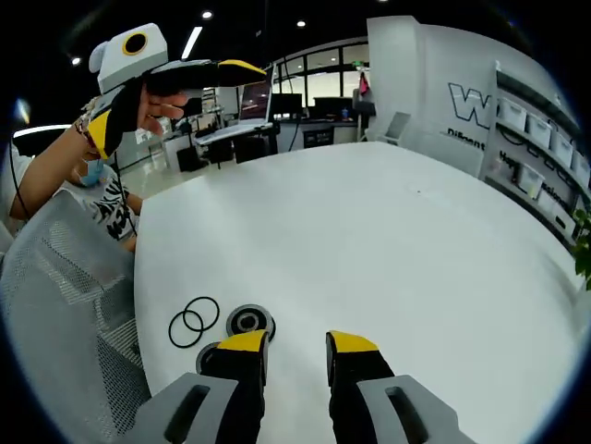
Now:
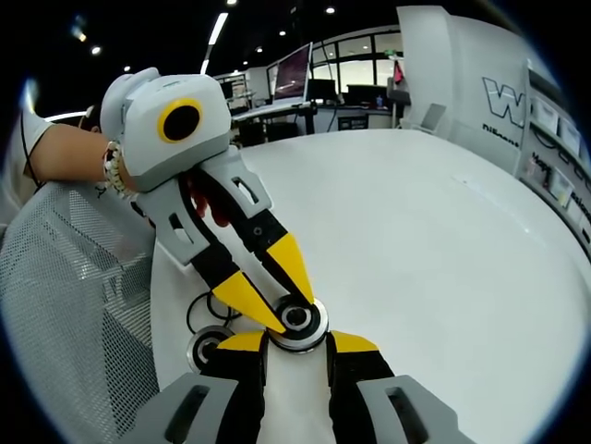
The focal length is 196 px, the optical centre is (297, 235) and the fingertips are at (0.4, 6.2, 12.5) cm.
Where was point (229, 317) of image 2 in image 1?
[203, 331]
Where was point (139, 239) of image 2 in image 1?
[119, 262]
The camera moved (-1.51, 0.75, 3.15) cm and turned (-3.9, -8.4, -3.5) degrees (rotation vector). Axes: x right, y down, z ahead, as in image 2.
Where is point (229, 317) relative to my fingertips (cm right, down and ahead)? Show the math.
In image 1: (203, 331)
Lens distortion: too large to triangulate
Depth by eye ≈ 13.9 cm
Right of the camera ≈ -5.4 cm
Down from the camera ≈ 6.6 cm
Offset = (right, down, depth) - fingertips = (-5.4, 6.6, 13.9) - (0.4, 6.2, 12.5) = (-5.8, 0.4, 1.4) cm
Is that point where the fingertips would close? no
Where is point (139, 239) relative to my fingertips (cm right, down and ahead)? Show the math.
In image 1: (119, 262)
Lens distortion: too large to triangulate
Depth by eye ≈ 21.8 cm
Right of the camera ≈ -23.2 cm
Down from the camera ≈ 0.6 cm
Offset = (right, down, depth) - fingertips = (-23.2, 0.6, 21.8) - (0.4, 6.2, 12.5) = (-23.6, -5.6, 9.3) cm
Is that point where the fingertips would close? no
